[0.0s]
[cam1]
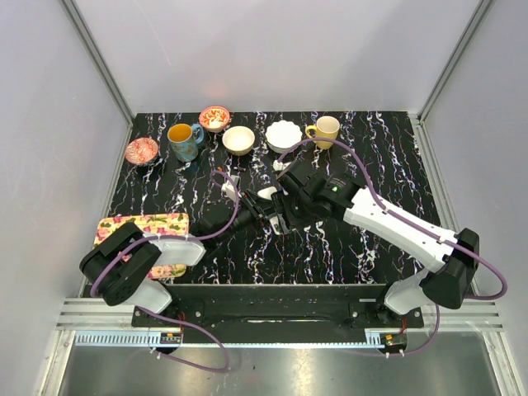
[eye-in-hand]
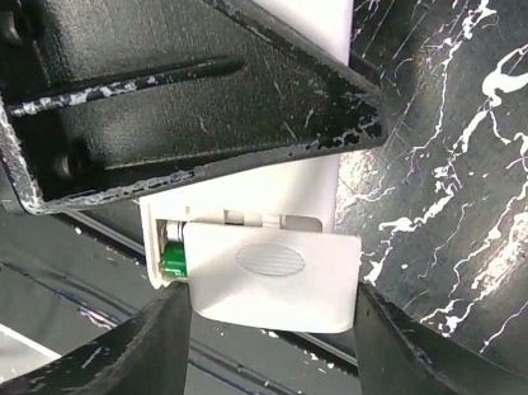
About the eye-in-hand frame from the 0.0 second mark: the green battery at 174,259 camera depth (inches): 5.6
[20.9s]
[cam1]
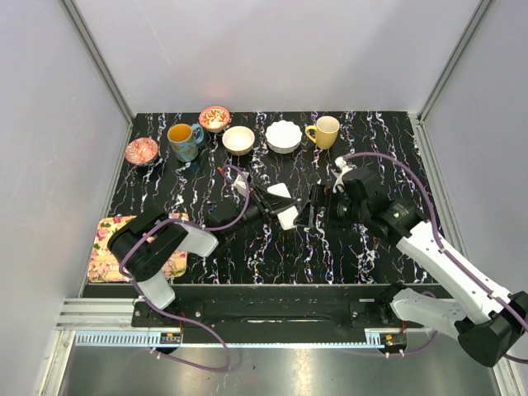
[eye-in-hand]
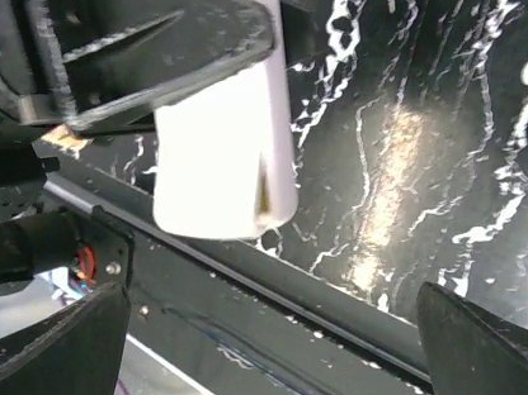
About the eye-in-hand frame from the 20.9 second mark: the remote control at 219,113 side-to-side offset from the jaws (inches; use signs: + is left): 0.7
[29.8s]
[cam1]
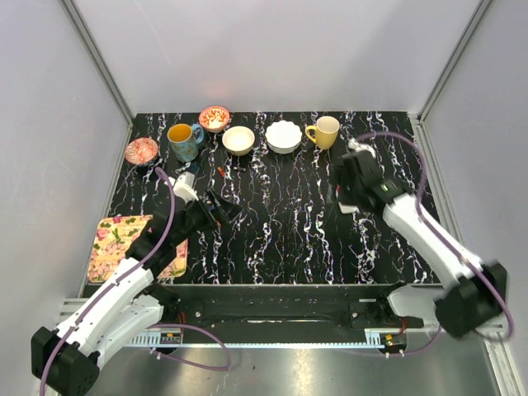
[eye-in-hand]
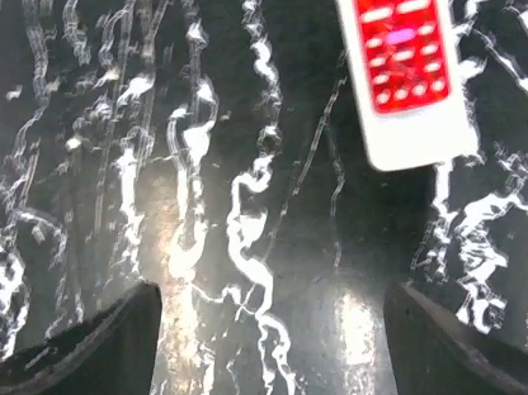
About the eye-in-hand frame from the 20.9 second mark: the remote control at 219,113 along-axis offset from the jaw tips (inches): 2.1
